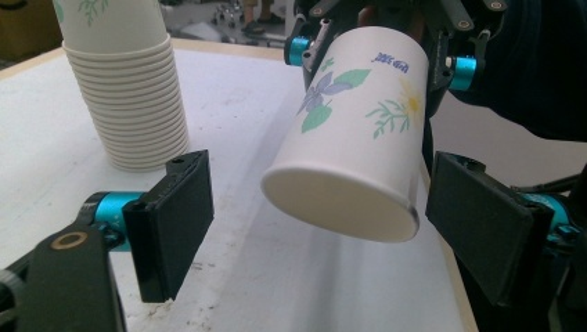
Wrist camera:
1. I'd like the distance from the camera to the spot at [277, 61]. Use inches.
19.8 inches
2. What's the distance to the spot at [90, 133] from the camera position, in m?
0.301 meters
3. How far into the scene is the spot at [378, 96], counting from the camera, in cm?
11.2 centimeters
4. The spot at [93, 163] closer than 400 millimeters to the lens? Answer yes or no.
Yes
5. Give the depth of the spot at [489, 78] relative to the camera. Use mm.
263 millimeters
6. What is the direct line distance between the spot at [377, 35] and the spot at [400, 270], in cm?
14.7 centimeters
